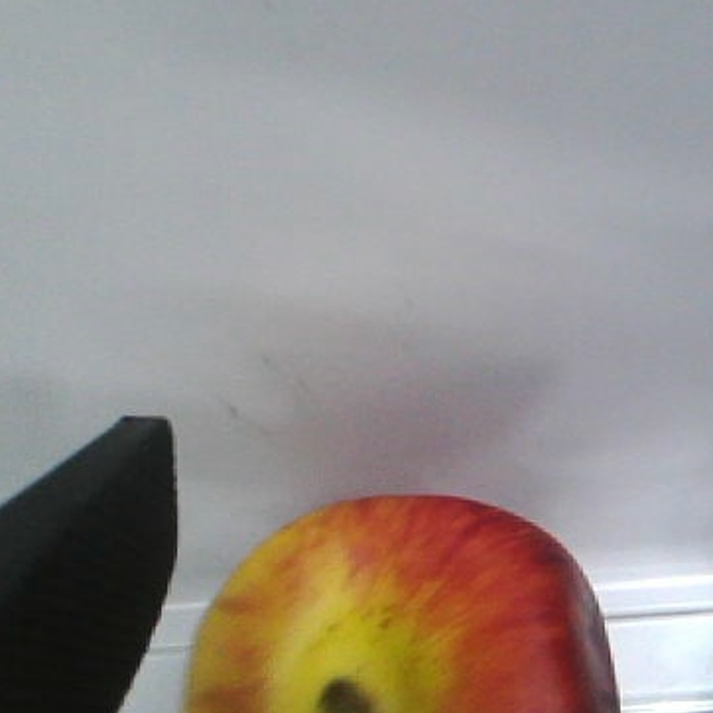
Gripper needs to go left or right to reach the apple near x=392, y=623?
left
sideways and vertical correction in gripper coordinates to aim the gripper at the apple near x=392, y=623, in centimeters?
left: 1.3; down: 3.7
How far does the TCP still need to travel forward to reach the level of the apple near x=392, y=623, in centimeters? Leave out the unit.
1.9
